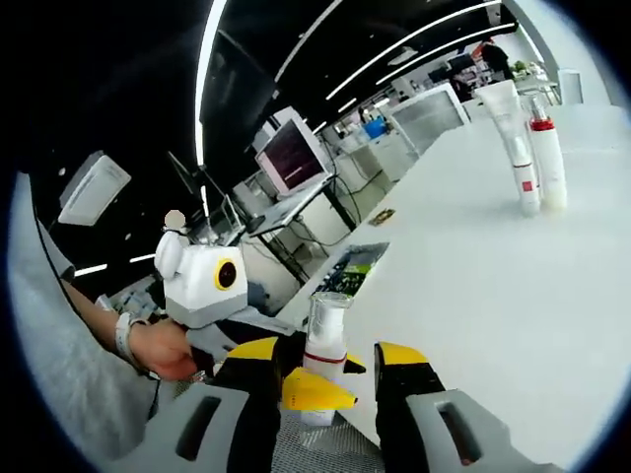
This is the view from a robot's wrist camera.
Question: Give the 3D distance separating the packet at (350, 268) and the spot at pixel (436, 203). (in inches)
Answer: Close to 9 inches.

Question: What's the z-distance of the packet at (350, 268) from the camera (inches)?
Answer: Maybe 15 inches.

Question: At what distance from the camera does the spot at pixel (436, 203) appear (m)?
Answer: 0.39 metres from the camera.

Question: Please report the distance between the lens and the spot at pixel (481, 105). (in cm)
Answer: Somewhere near 126 centimetres.

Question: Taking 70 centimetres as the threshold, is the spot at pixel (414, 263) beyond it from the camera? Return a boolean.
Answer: False

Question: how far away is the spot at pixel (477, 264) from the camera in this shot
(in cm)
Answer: That's 21 centimetres.

